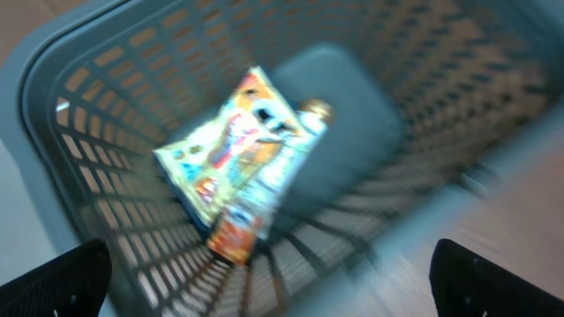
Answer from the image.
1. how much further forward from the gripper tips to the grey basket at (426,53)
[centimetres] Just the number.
31.5
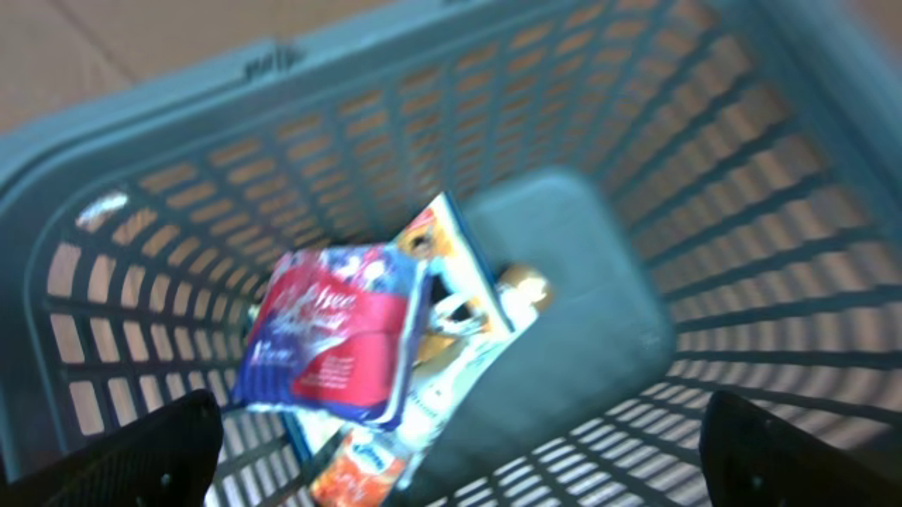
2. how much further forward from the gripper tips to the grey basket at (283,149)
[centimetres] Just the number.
19.3
